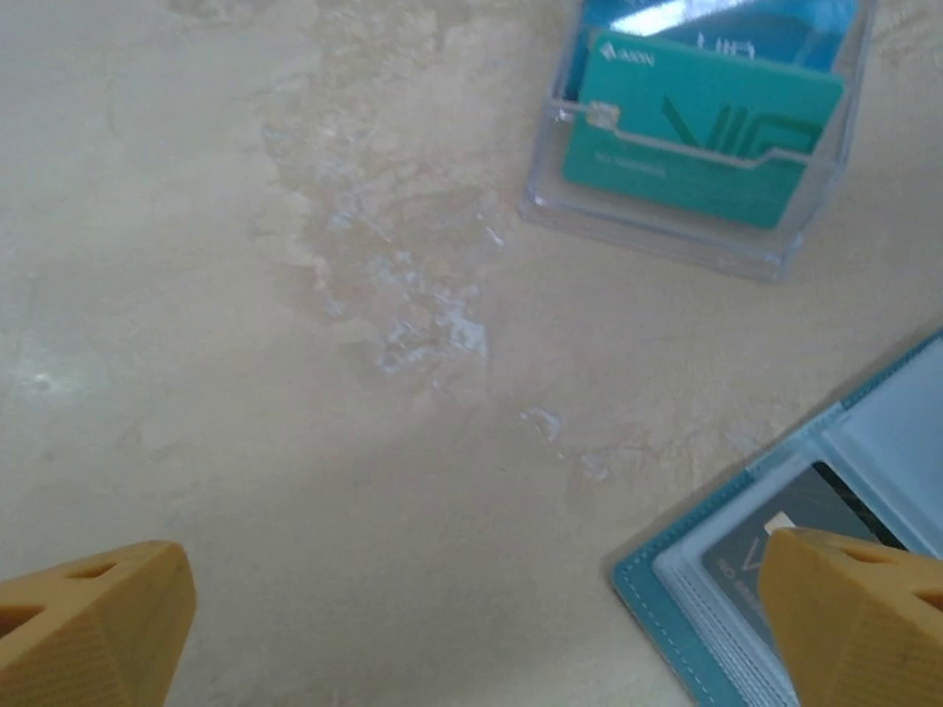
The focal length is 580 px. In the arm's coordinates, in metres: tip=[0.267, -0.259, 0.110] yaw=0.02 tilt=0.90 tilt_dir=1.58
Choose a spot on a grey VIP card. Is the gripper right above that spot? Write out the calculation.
Grey VIP card: at (817, 500)
Spot straight below the gripper: (466, 589)
Gap right in the image ~ 0.111 m
Gap up in the image ~ 0.026 m
Image right, in the arm's axes = (cos(yaw), sin(yaw)) = (cos(0.02), sin(0.02)) = (1.000, 0.020)
Image up, in the arm's axes = (-sin(yaw), cos(yaw)) = (-0.020, 1.000)
Move = gap right * image right + gap up * image up = 0.111 * (1.000, 0.020) + 0.026 * (-0.020, 1.000) = (0.110, 0.028) m
New position = tip + move = (0.267, -0.259) + (0.110, 0.028) = (0.377, -0.231) m
Length of the move = sqrt(0.110**2 + 0.028**2) = 0.114 m
Lined up (within 0.02 m)? 0.114 >= 0.02, so no
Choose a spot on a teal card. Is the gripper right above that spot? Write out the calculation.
Teal card: at (718, 103)
Spot straight below the gripper: (466, 589)
Gap right in the image ~ 0.087 m
Gap up in the image ~ 0.156 m
Image right, in the arm's axes = (cos(yaw), sin(yaw)) = (cos(0.02), sin(0.02)) = (1.000, 0.020)
Image up, in the arm's axes = (-sin(yaw), cos(yaw)) = (-0.020, 1.000)
Move = gap right * image right + gap up * image up = 0.087 * (1.000, 0.020) + 0.156 * (-0.020, 1.000) = (0.084, 0.158) m
New position = tip + move = (0.267, -0.259) + (0.084, 0.158) = (0.351, -0.101) m
Length of the move = sqrt(0.084**2 + 0.158**2) = 0.179 m
Lined up (within 0.02 m)? 0.179 >= 0.02, so no
